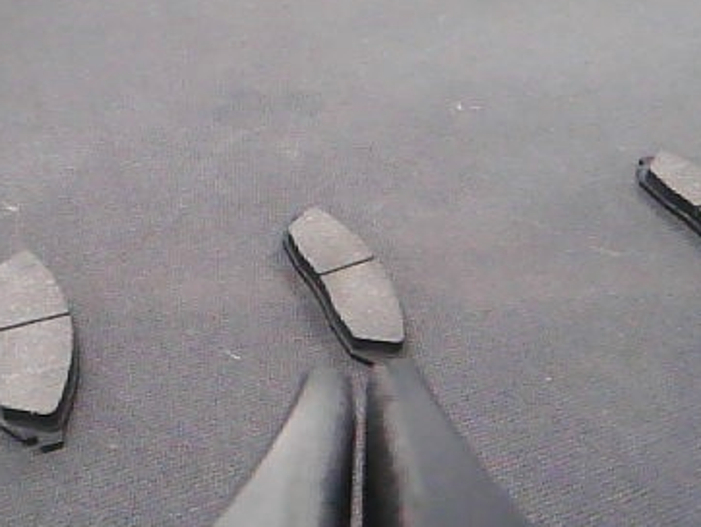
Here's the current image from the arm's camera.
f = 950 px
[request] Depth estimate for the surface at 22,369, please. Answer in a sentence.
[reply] The depth of the surface at 22,369 is 41.1 centimeters.
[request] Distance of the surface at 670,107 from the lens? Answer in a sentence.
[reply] The camera depth at the surface at 670,107 is 62.0 centimeters.
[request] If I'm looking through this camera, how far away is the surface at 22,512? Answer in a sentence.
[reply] In camera coordinates, the surface at 22,512 has a depth of 37.8 centimeters.
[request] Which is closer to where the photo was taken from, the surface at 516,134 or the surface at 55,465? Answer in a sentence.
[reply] In the depth comparison of the surface at 516,134 and the surface at 55,465, the closer one is the surface at 55,465.
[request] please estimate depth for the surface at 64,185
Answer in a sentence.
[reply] From the lens, the surface at 64,185 is about 52.5 centimeters away.
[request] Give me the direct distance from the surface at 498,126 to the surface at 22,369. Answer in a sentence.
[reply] The estimated distance from the surface at 22,369 to the surface at 498,126 is 32.0 centimeters.
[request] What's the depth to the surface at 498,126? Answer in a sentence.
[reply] The surface at 498,126 is at a depth of 59.0 centimeters.
